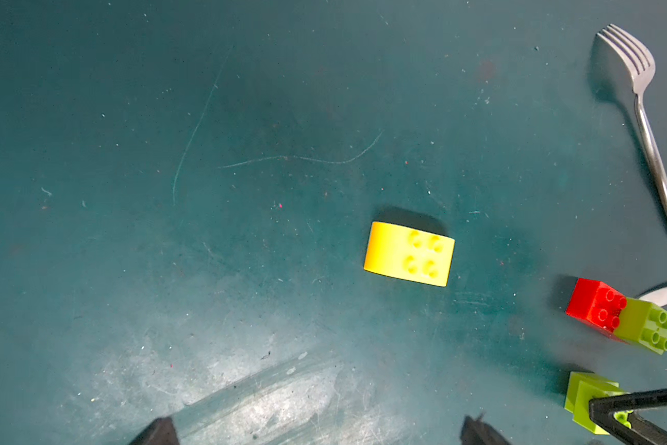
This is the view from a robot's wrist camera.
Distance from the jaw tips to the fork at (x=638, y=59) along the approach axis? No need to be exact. 10 inches
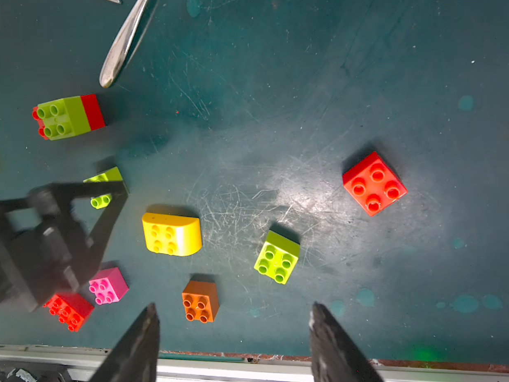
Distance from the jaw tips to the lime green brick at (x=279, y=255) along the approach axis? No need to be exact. 5 inches
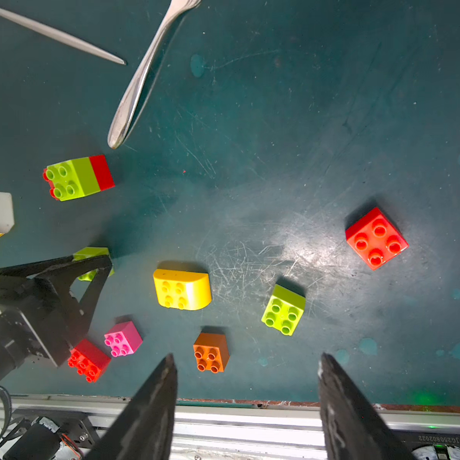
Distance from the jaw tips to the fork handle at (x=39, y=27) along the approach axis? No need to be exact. 9 inches
